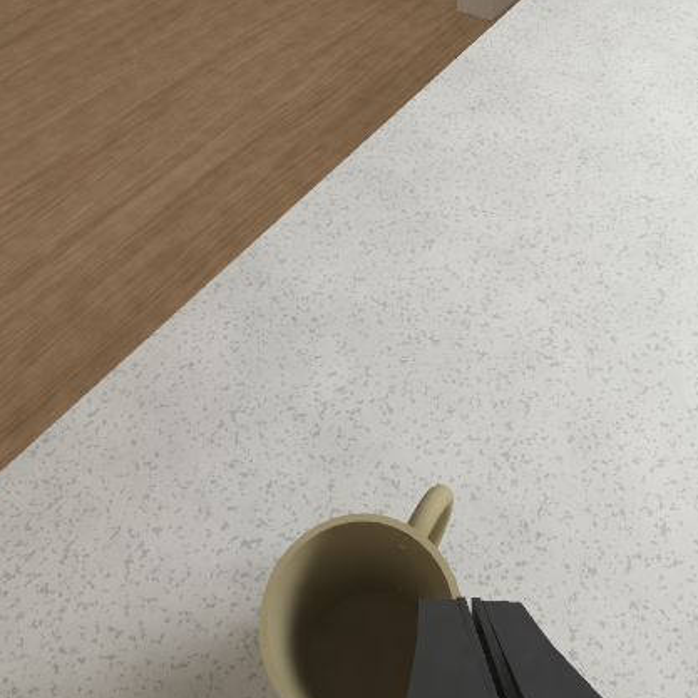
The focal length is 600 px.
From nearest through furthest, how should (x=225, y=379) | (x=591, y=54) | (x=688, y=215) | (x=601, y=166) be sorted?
(x=225, y=379) → (x=688, y=215) → (x=601, y=166) → (x=591, y=54)

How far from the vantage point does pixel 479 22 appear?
2196mm

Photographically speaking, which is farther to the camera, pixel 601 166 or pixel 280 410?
pixel 601 166

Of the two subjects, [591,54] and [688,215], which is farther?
[591,54]

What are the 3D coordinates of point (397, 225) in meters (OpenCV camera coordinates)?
(0.039, -0.099, 0.472)

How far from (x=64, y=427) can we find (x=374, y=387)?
19.8 centimetres

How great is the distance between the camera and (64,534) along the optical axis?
0.348 m

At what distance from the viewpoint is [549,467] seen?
35.0cm

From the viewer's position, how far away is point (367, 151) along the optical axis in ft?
1.729

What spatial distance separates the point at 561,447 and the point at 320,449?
0.146 metres

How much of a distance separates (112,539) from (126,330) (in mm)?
1196

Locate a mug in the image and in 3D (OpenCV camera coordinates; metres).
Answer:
[354,616], at (0.003, 0.136, 0.309)

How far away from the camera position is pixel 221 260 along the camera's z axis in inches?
61.97

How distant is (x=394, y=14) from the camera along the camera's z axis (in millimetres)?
2263

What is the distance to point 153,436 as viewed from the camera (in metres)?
0.380

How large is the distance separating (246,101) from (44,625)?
6.334ft

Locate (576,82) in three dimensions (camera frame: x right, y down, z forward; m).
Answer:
(0.224, -0.262, 0.570)

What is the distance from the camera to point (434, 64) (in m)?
2.049
